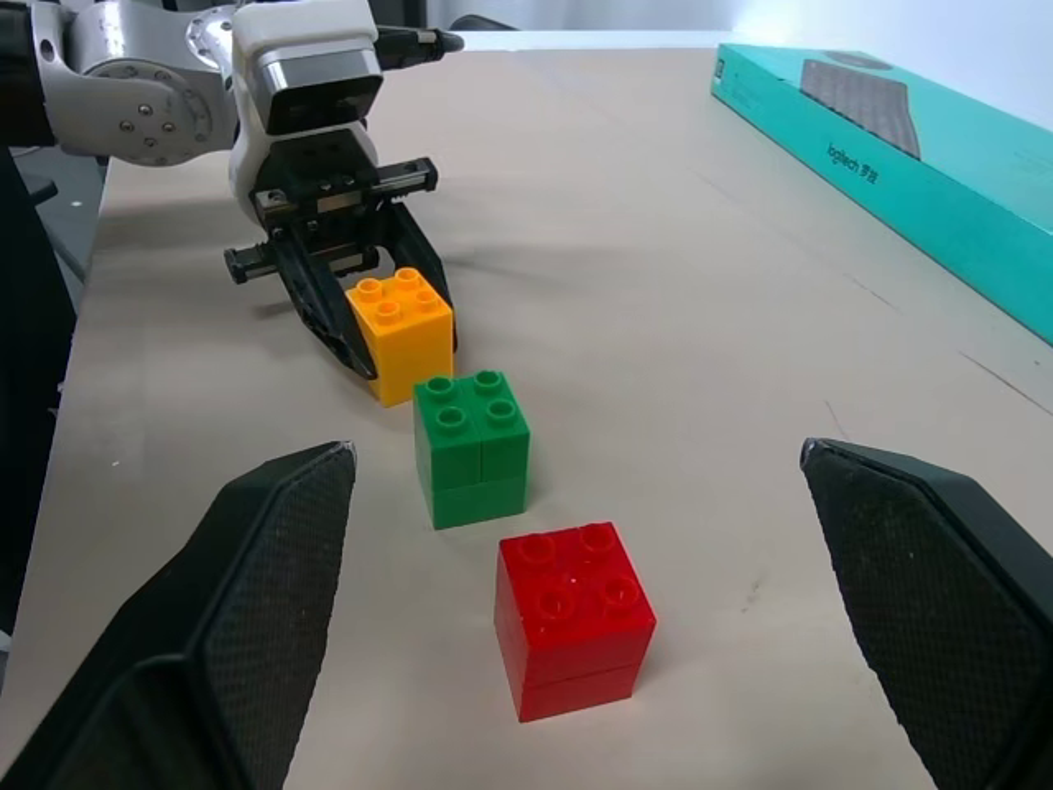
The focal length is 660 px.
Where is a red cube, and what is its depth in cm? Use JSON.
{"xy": [571, 609], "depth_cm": 14.2}
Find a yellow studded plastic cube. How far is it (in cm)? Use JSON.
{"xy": [403, 316], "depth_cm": 22.8}
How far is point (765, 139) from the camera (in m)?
0.524
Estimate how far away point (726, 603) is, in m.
0.187
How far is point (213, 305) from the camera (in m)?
0.289
